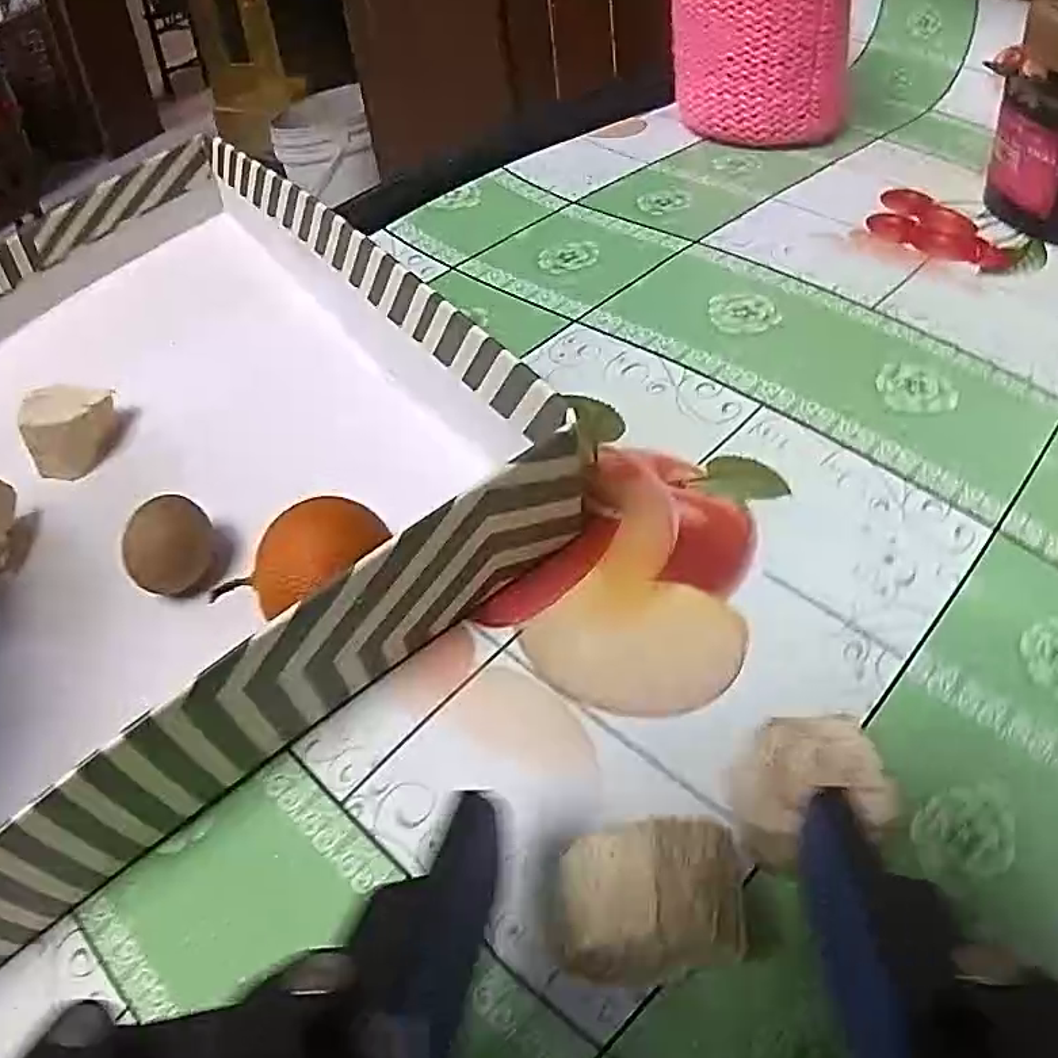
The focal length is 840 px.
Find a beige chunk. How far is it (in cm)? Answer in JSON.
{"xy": [650, 904], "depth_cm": 11.4}
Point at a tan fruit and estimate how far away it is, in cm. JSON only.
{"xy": [168, 542], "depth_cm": 16.1}
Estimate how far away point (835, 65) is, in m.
0.292
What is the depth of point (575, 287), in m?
0.250
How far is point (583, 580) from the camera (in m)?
0.178
